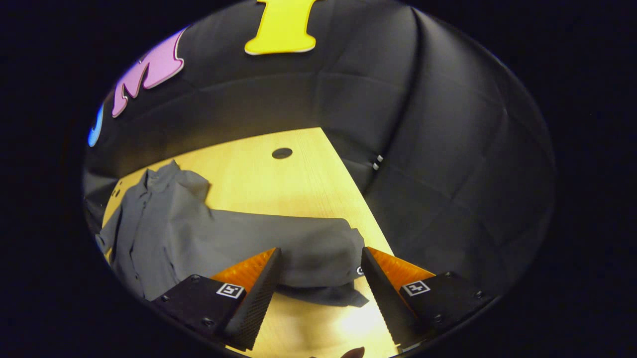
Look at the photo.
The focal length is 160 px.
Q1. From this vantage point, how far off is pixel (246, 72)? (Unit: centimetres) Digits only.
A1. 23.1

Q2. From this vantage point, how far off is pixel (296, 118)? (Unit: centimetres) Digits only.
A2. 38.8

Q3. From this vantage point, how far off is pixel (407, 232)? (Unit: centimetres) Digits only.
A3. 61.7

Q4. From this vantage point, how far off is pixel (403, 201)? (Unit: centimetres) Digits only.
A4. 61.5

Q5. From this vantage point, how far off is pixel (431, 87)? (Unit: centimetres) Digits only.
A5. 31.6

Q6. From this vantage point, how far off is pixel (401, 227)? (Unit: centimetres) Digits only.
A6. 62.7

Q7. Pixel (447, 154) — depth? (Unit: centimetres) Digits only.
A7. 49.4

